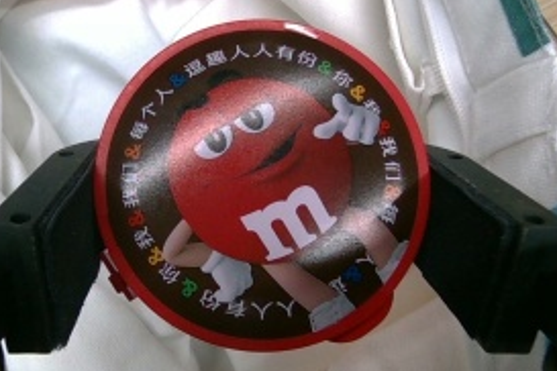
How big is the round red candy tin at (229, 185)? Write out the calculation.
True span ~ 5.8 cm
Edge pixels: (96, 185), (427, 185)
Apparent span = 427 - 96 = 331 px
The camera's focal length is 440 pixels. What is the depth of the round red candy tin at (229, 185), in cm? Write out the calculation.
Depth = focal length * true span / apparent span = 440 * 5.8 / 331 = 7.7 cm
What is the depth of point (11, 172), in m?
0.180
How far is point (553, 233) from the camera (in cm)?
6.7
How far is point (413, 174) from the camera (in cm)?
7.7
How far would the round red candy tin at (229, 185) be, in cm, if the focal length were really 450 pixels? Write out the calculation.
Depth = focal length * true span / apparent span = 450 * 5.8 / 331 = 7.9 cm
